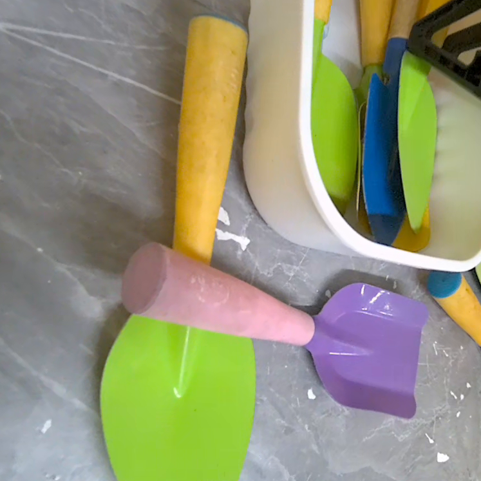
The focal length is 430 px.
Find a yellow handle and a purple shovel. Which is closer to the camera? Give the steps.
Yellow handle: at (216, 38), depth: about 17.7 cm
Purple shovel: at (362, 339), depth: about 27.3 cm
Comparison: 17.7 < 27.3
Answer: yellow handle
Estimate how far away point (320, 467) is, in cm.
25.0
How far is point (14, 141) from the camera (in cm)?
16.0
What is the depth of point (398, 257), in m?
0.201
